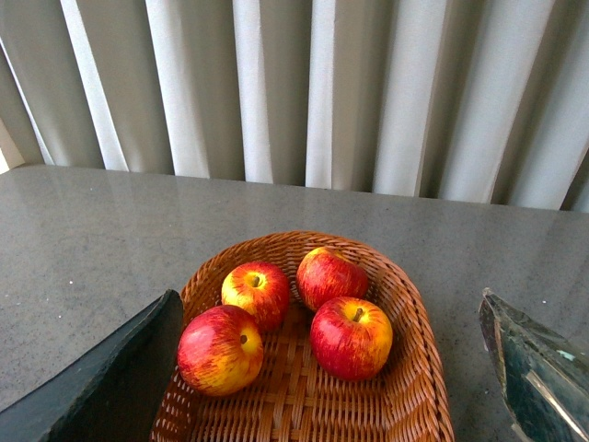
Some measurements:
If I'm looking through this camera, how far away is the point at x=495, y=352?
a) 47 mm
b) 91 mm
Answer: b
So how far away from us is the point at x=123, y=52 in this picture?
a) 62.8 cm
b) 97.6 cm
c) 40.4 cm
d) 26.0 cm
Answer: a
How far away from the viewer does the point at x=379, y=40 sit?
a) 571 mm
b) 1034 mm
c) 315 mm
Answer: a
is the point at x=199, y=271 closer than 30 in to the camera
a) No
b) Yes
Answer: b
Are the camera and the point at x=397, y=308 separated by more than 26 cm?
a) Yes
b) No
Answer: a
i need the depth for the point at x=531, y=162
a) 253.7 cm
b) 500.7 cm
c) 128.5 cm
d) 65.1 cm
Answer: d
